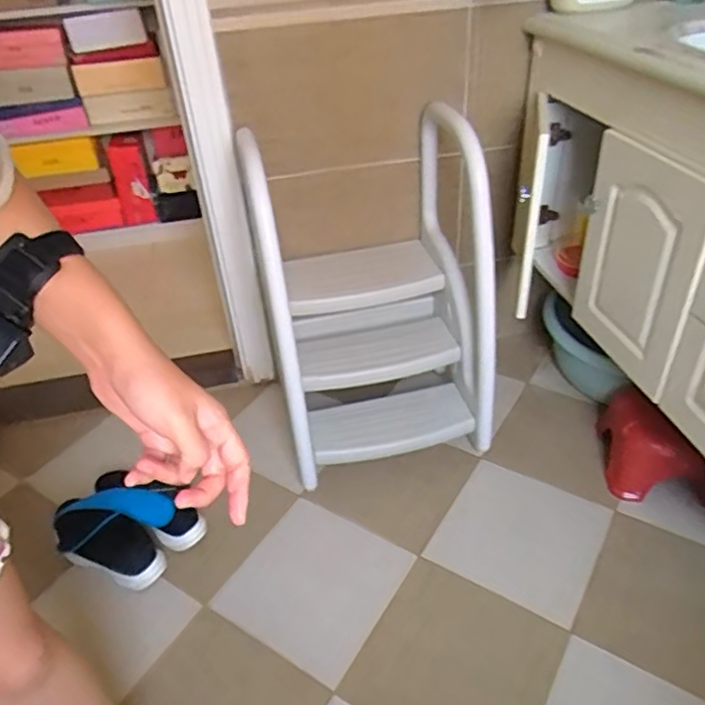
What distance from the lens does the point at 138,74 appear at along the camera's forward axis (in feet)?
6.57

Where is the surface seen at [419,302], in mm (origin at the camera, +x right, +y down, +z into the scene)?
(155, -115, 1393)

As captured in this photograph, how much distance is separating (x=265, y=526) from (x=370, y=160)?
833mm

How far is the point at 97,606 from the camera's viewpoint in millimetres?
1144

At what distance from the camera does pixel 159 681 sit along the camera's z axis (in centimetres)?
99.0

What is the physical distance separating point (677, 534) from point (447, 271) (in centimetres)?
69.5

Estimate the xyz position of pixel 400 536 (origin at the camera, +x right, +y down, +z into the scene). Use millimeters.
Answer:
(99, 383, 1249)

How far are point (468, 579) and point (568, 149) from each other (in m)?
0.92

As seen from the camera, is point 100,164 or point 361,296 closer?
point 361,296

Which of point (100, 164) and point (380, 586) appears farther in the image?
point (100, 164)

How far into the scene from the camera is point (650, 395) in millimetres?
1024

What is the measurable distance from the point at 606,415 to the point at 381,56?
92.5 cm

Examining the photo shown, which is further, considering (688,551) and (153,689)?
(688,551)

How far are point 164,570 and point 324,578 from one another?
31.5 centimetres

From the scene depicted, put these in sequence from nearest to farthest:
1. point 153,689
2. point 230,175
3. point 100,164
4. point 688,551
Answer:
point 153,689, point 688,551, point 230,175, point 100,164

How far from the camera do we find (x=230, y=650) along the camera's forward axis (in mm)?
1049

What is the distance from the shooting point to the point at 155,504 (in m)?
1.17

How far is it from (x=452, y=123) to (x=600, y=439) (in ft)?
2.46

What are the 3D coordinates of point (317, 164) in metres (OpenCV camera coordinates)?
(-0.078, -0.423, 1.348)

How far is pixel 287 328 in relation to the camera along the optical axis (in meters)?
1.14

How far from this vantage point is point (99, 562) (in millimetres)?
1158

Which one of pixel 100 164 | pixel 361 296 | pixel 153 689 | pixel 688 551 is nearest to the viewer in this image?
pixel 153 689

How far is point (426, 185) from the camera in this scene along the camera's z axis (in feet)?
4.54
